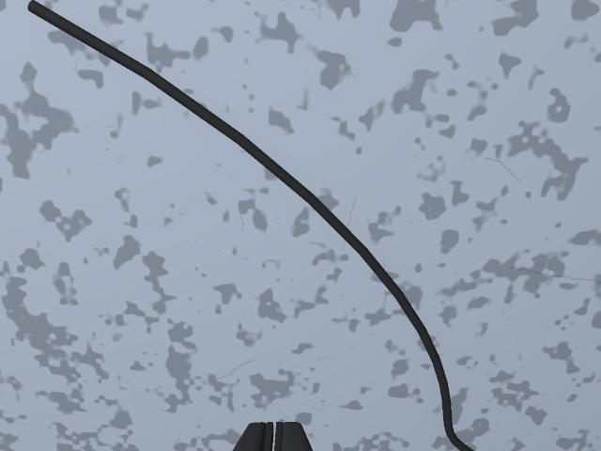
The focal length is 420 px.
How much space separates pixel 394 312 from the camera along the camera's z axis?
184mm

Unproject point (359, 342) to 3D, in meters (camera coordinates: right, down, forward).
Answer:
(0.026, 0.052, 0.189)

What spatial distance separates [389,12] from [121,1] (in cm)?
9.0

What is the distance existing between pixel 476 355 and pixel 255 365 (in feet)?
0.33

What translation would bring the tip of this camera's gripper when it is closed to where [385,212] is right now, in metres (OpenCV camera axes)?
(0.041, -0.064, 0.043)

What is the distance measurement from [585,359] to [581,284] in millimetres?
39

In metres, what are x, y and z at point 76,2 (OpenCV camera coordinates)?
(-0.076, -0.075, 0.143)

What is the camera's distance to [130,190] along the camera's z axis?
0.544ft

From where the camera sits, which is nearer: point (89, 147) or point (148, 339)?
point (89, 147)

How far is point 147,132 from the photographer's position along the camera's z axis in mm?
158

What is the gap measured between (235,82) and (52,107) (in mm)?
68

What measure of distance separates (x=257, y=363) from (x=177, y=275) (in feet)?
0.18

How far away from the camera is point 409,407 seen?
201 mm

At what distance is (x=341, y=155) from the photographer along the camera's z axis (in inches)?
6.31

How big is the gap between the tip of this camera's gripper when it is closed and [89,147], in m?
0.12

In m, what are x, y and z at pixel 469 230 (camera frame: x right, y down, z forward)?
(0.068, 0.002, 0.170)

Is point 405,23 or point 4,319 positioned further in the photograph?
point 4,319

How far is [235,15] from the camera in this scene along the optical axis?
144 millimetres

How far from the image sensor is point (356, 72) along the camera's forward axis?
15.0 cm

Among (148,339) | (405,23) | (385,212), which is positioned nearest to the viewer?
(405,23)

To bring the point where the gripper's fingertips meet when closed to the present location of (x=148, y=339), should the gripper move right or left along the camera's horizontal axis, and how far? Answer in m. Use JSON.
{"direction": "left", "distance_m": 0.060}

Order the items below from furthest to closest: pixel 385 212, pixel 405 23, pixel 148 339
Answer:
pixel 148 339, pixel 385 212, pixel 405 23

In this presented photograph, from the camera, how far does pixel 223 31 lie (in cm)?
14.6

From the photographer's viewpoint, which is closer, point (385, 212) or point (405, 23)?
point (405, 23)

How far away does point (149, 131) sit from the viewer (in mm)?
158

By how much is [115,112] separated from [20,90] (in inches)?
1.34
